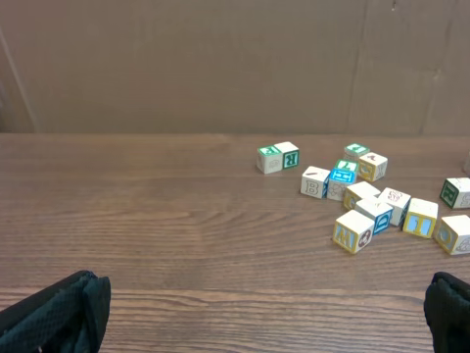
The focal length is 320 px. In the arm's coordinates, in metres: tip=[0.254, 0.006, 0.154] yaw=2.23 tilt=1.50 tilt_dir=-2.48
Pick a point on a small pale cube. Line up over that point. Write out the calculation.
Small pale cube: at (460, 234)
Going straight down, the gripper lands: below the picture
Offset right in the picture ≈ 0.210 m
Offset up in the picture ≈ 0.185 m
Picture right, in the arm's axes = (cos(yaw), sin(yaw)) = (cos(2.23), sin(2.23)) = (-0.612, 0.790)
Picture up, in the arm's axes = (-sin(yaw), cos(yaw)) = (-0.790, -0.612)
Move = offset right * picture right + offset up * picture up = 0.210 * (-0.612, 0.790) + 0.185 * (-0.790, -0.612) = (-0.275, 0.053) m
Goal = tip + move = (0.254, 0.006) + (-0.275, 0.053) = (-0.021, 0.059) m
Distance to move = sqrt((-0.275)^2 + 0.053^2) = 0.280 m
Already lined up (within 0.02 m)? 0.280 >= 0.02, so no
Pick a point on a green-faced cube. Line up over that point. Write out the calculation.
Green-faced cube: at (460, 194)
Going straight down, the gripper lands: below the picture
Offset right in the picture ≈ 0.257 m
Offset up in the picture ≈ 0.266 m
Picture right, in the arm's axes = (cos(yaw), sin(yaw)) = (cos(2.23), sin(2.23)) = (-0.612, 0.790)
Picture up, in the arm's axes = (-sin(yaw), cos(yaw)) = (-0.790, -0.612)
Move = offset right * picture right + offset up * picture up = 0.257 * (-0.612, 0.790) + 0.266 * (-0.790, -0.612) = (-0.367, 0.040) m
Goal = tip + move = (0.254, 0.006) + (-0.367, 0.040) = (-0.113, 0.046) m
Distance to move = sqrt((-0.367)^2 + 0.040^2) = 0.369 m
Already lined up (within 0.02 m)? 0.369 >= 0.02, so no
